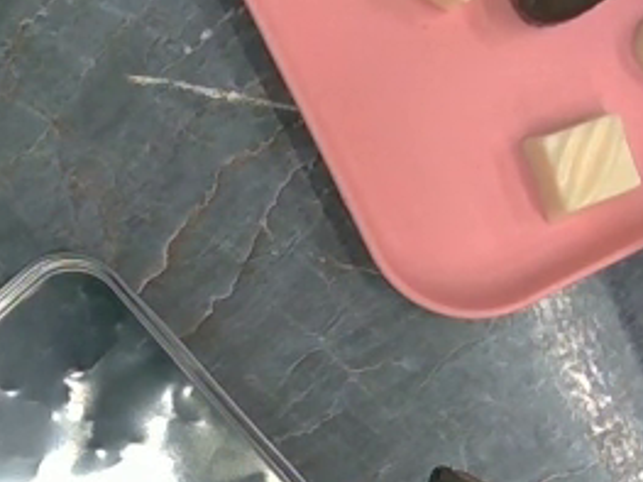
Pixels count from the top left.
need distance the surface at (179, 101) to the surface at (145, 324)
2.8 inches.
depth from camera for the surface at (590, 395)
12.3 inches.
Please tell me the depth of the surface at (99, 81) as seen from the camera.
11.9 inches.
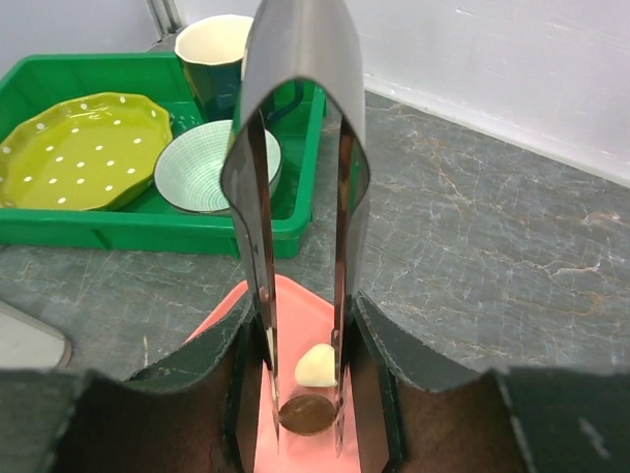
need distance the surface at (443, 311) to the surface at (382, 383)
10.7 inches.
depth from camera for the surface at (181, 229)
12.3 inches.
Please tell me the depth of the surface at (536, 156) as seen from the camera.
16.1 inches.
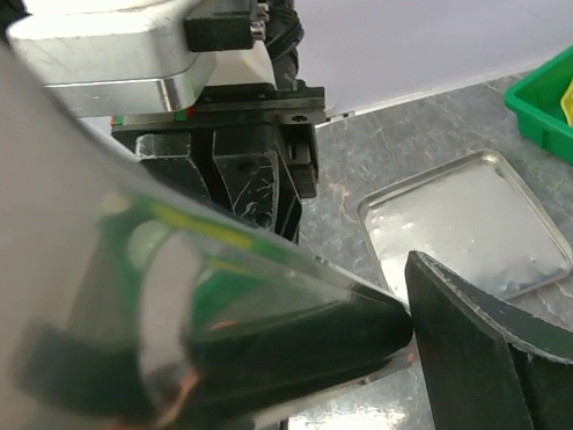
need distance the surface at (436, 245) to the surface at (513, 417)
17.3 inches.
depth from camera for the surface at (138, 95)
4.5 inches.
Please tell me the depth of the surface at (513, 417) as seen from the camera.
2.8 inches.
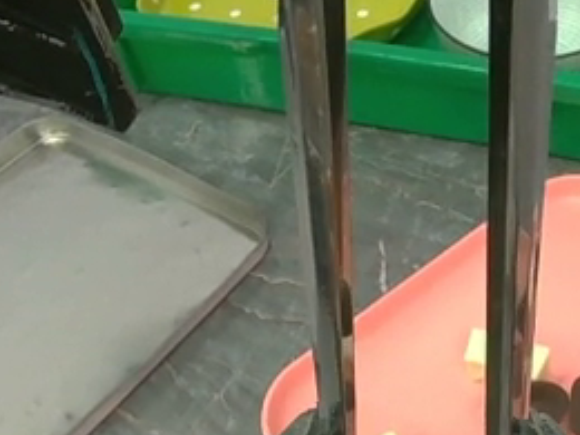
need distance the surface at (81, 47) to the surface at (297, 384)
6.5 inches.
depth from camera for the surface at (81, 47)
12.3 inches.
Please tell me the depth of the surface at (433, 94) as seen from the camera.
18.3 inches.
